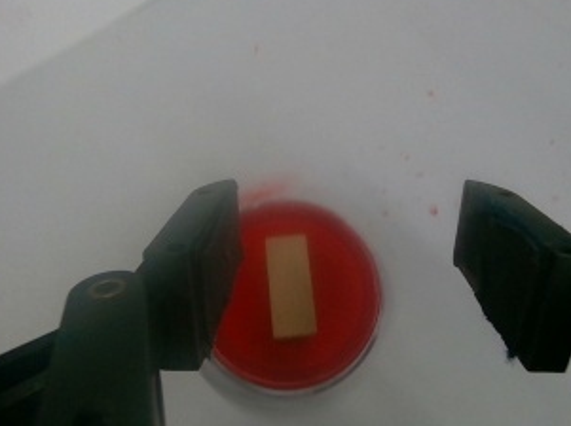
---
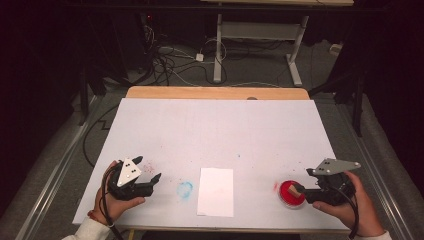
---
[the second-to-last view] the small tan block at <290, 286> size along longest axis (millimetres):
39
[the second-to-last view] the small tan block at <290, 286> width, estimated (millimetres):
15
